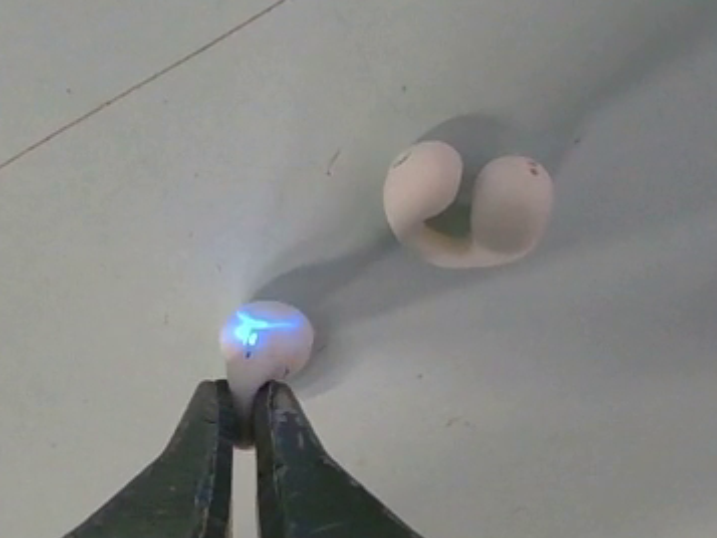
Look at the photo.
What's the depth to the spot at (x=91, y=51), in meters? Number only.
=> 0.132
Which is the far one, the spot at (x=659, y=352) or the spot at (x=446, y=163)?
=> spot at (x=659, y=352)
please estimate depth for the spot at (x=623, y=231)
I need it in meters. Number only.
=> 0.168
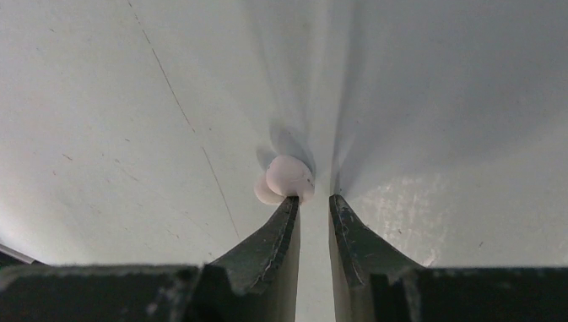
What's the depth to the spot at (x=435, y=192), in meters? Number only.
=> 0.125
Which is the far one, the spot at (x=515, y=221) or the spot at (x=115, y=35)?
=> spot at (x=115, y=35)
please estimate depth for the spot at (x=60, y=144)
I need it in meters. Number only.
=> 0.233
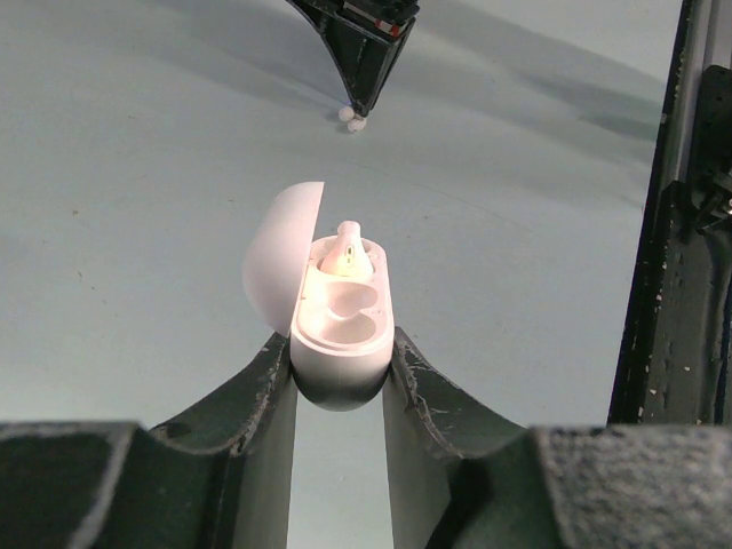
What's the depth to the spot at (x=530, y=325), in meters? Number only.
=> 0.403
please estimate depth for the spot at (x=164, y=276)
I need it in meters. Number only.
=> 0.383
